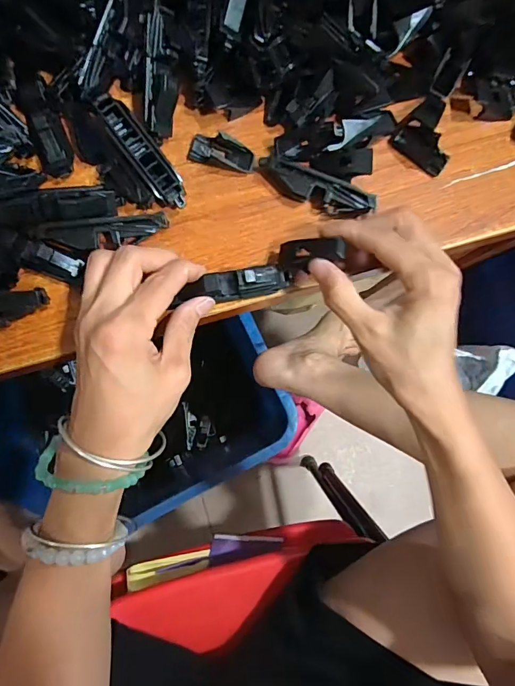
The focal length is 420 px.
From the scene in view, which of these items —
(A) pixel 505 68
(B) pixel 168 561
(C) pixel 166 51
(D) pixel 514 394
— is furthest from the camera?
(D) pixel 514 394

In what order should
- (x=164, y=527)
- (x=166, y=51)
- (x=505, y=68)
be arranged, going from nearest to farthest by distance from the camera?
(x=166, y=51) → (x=505, y=68) → (x=164, y=527)

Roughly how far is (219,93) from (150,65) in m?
0.045

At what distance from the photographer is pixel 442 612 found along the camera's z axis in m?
0.349

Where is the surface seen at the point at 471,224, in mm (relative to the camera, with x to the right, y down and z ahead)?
(151, -83, 299)

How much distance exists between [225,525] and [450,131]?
30.32 inches

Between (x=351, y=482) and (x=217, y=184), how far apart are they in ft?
2.388

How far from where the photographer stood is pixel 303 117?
284 millimetres

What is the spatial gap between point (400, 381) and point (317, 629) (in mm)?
263

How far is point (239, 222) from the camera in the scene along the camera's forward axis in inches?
11.11

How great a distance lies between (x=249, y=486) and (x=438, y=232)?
2.237 ft

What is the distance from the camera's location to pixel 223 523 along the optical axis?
32.99 inches

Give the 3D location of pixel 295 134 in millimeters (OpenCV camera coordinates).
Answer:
(25, -142, 288)

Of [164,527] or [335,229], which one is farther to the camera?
[164,527]

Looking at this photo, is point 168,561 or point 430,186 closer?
point 430,186

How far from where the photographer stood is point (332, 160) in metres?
0.283

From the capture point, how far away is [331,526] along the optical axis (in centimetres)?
57.8

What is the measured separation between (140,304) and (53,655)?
0.192m

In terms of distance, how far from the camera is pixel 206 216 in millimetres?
279

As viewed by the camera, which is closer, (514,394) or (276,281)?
(276,281)

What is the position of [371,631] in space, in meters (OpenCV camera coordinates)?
(0.097, 0.245, 0.360)

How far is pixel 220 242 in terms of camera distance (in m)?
0.280

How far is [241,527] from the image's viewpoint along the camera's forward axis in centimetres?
84.3
